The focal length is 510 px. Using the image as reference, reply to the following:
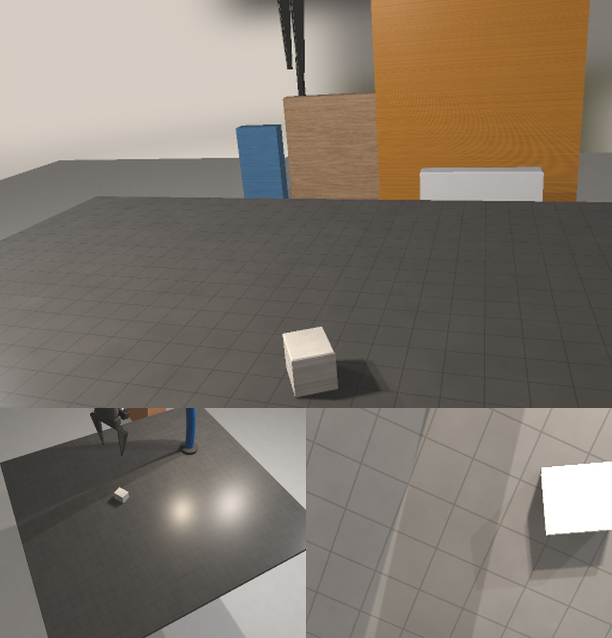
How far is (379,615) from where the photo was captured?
16.42 inches

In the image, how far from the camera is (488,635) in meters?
0.405

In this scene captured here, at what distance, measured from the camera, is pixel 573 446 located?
1.181 ft

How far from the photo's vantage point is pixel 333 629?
1.400ft

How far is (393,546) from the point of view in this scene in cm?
40.1

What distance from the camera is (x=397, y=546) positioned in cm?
40.0
